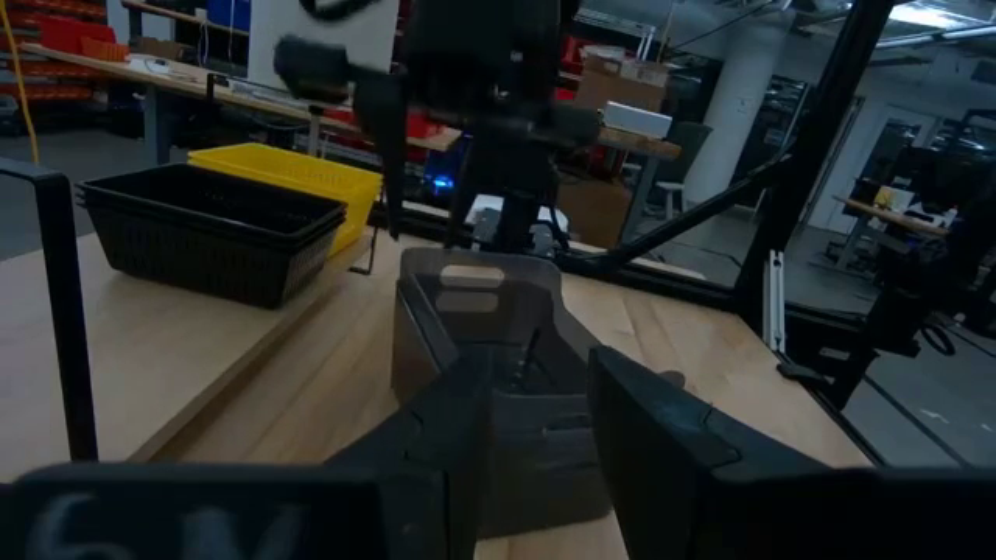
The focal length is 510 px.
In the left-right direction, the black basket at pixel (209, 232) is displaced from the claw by 21.1 centimetres to the left.
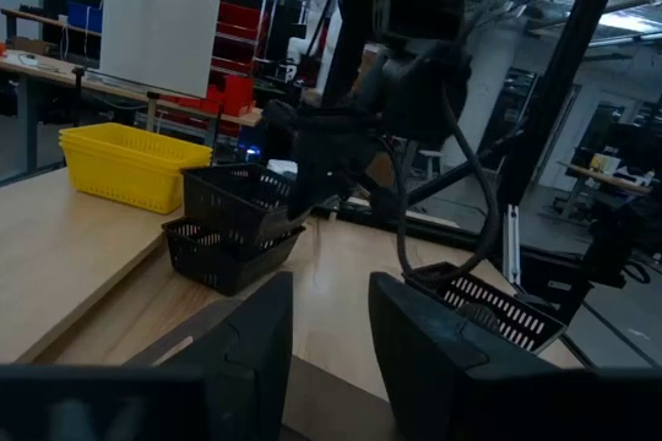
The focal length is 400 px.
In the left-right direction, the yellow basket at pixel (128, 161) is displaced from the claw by 21.3 centimetres to the left.
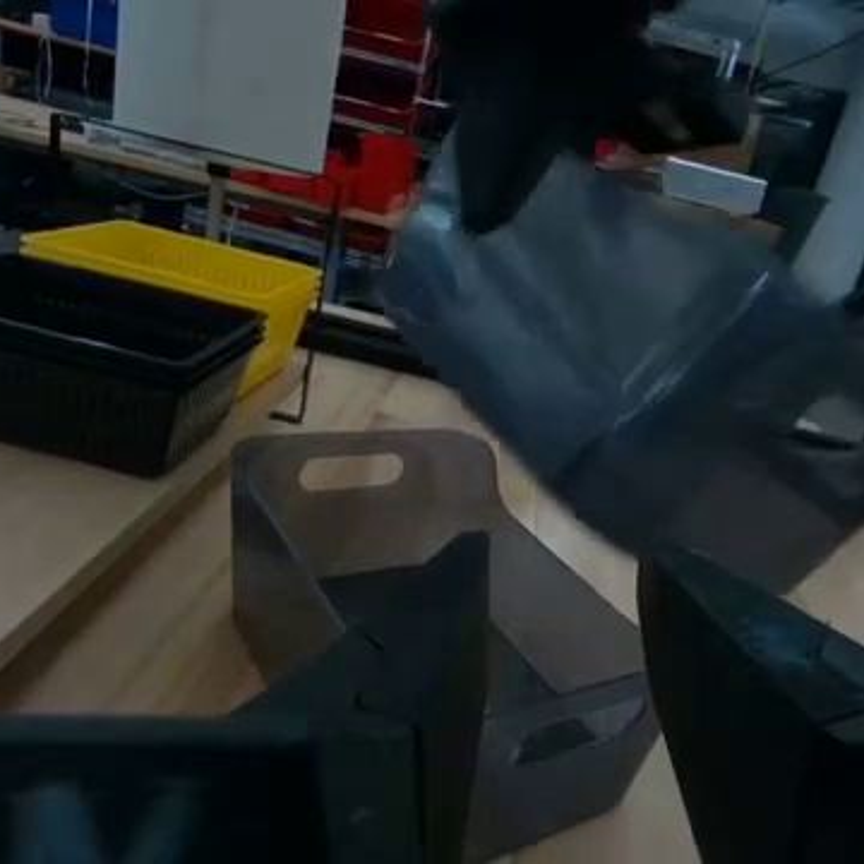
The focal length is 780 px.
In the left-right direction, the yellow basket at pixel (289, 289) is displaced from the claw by 15.1 centimetres to the left.
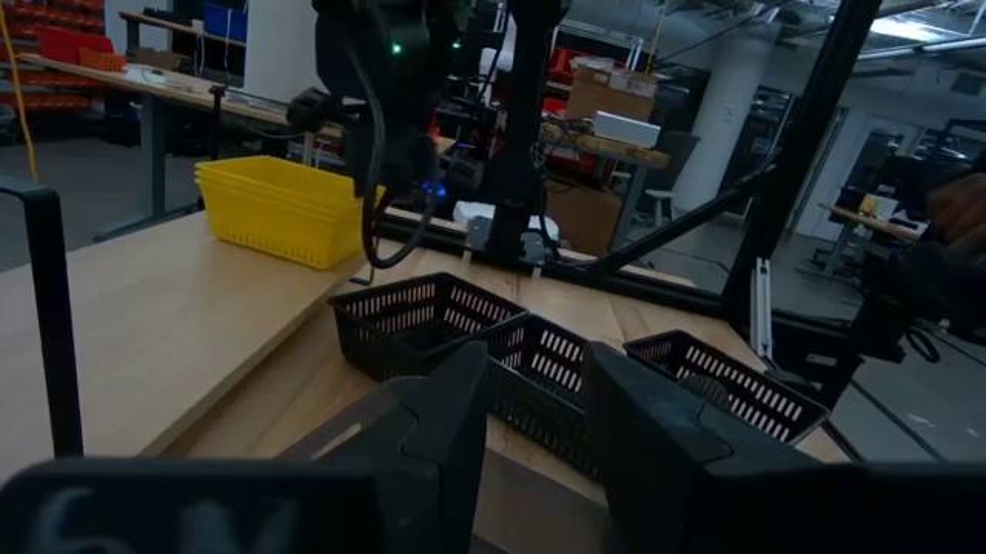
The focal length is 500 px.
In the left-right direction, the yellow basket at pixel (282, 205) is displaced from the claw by 21.1 centimetres to the left.
